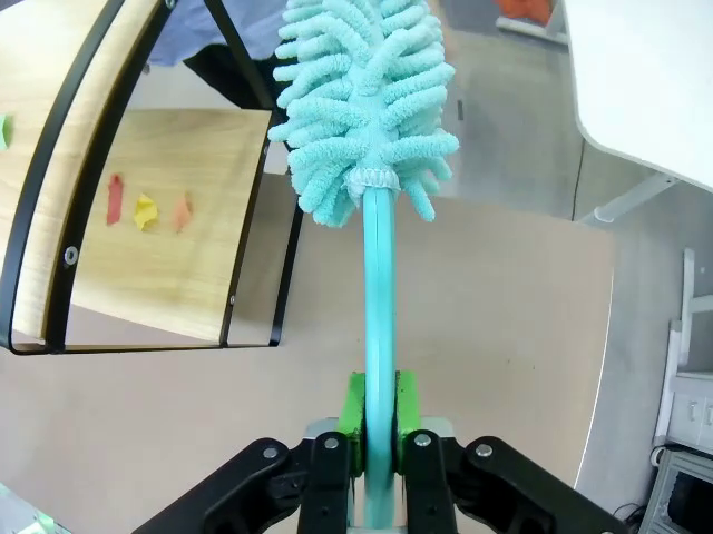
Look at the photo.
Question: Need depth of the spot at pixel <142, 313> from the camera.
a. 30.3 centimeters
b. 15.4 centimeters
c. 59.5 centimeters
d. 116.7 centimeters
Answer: a. 30.3 centimeters

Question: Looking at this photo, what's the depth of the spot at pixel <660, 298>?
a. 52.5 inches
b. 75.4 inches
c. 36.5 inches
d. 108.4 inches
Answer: a. 52.5 inches

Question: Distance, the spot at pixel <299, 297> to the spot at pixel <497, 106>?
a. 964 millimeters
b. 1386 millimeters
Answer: b. 1386 millimeters

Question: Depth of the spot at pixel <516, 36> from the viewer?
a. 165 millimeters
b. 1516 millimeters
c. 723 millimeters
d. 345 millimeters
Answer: b. 1516 millimeters

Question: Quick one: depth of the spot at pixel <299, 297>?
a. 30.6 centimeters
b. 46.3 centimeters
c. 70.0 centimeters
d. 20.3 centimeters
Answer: b. 46.3 centimeters

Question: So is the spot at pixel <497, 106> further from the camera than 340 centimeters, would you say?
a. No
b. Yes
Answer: a. No

